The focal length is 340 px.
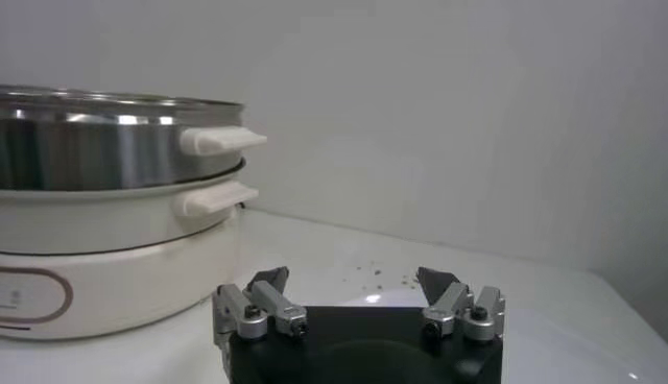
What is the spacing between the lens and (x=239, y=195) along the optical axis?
1.178 feet

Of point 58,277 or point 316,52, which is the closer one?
point 58,277

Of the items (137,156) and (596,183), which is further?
(596,183)

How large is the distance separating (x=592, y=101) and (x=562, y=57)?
8.0 cm

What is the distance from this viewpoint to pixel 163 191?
1.017 ft

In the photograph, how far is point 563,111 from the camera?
520 mm

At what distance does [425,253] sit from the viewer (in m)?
0.580

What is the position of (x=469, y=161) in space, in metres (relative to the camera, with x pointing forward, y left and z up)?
(0.577, -0.222, 0.055)

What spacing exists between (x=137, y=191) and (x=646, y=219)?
0.692 metres

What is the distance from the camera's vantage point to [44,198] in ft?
0.884

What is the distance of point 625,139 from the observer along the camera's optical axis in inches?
19.92

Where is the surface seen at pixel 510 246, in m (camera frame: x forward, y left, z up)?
(0.592, -0.301, -0.093)

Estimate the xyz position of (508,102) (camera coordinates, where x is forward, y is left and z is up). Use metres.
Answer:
(0.538, -0.271, 0.144)

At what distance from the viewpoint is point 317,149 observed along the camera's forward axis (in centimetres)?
65.0

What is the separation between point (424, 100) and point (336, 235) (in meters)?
0.280

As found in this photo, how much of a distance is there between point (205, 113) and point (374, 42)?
35.6 centimetres

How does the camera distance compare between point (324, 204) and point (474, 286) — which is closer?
point (474, 286)

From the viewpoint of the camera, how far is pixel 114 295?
0.311 meters

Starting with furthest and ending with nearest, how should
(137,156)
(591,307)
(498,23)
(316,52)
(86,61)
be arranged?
(86,61) → (316,52) → (498,23) → (591,307) → (137,156)

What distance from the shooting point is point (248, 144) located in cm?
34.7

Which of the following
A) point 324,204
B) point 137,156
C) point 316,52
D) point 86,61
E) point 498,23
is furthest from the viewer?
point 86,61

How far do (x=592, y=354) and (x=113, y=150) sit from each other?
0.505 metres

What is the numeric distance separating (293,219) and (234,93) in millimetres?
276
